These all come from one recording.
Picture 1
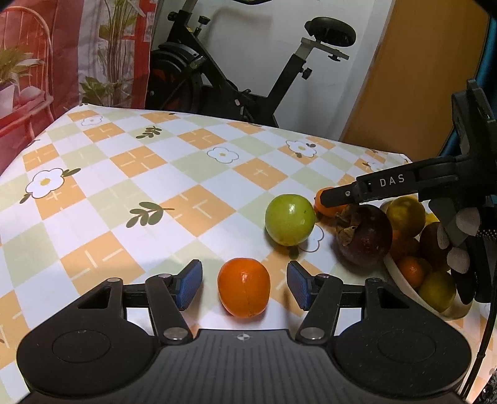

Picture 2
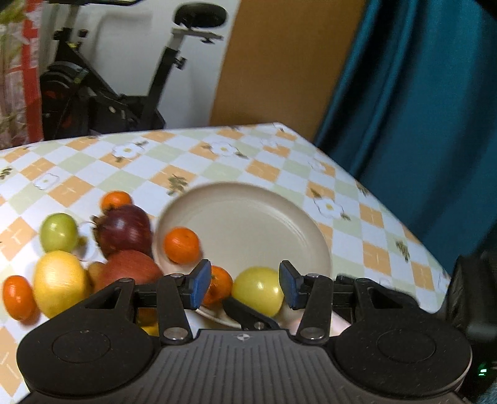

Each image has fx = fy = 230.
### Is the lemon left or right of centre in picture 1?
right

